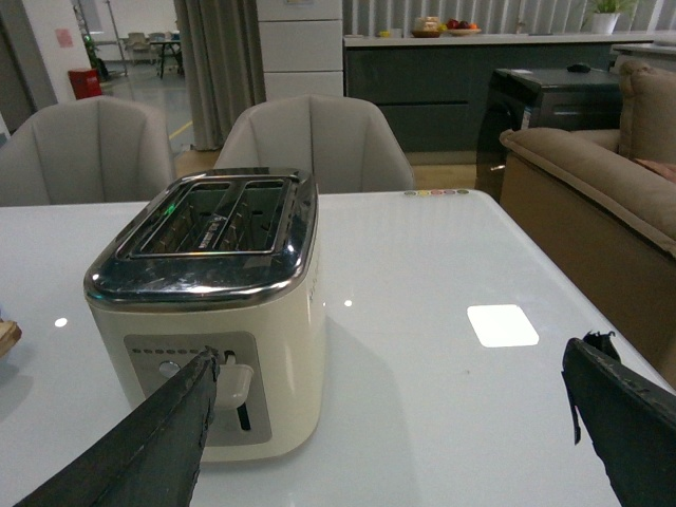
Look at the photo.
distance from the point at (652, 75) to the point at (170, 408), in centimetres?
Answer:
Roughly 194.9 centimetres.
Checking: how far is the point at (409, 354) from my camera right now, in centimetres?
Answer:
About 47.4 centimetres.
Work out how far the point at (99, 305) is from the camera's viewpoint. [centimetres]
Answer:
25.6 centimetres.
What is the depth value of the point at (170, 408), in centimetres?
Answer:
Somewhere near 7.8 centimetres.
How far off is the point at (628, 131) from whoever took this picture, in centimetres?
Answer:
Close to 152.2 centimetres.
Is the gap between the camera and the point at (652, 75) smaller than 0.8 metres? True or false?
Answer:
false
